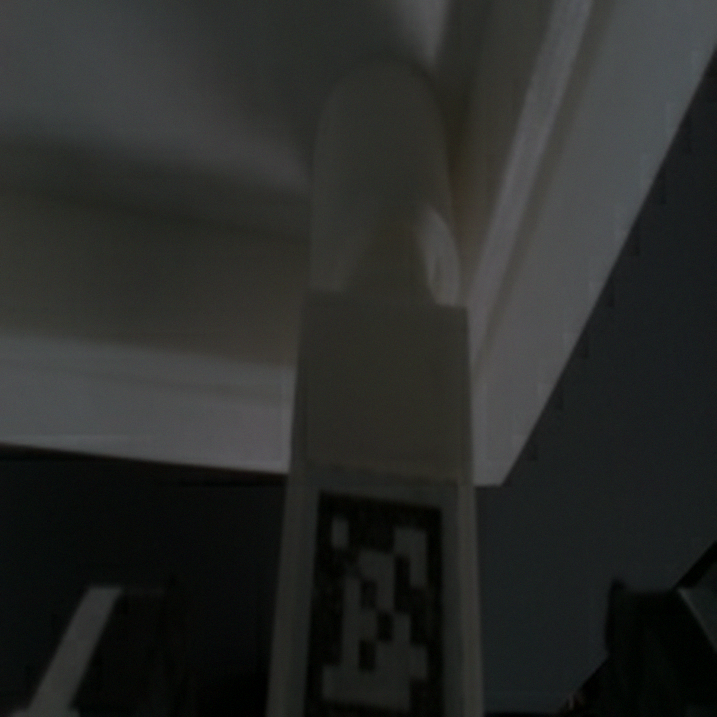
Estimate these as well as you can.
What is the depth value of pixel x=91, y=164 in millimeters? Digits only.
126
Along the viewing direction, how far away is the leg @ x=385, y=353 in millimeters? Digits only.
90
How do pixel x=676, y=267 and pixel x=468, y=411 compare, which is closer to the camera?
pixel x=468, y=411
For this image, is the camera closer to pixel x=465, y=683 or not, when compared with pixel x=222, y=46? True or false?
true
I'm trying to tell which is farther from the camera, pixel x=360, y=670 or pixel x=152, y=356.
pixel x=152, y=356
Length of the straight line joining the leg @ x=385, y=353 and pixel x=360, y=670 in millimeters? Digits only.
31
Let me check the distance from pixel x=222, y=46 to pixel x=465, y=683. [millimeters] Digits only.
90
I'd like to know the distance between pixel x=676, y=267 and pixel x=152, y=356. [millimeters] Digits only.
152
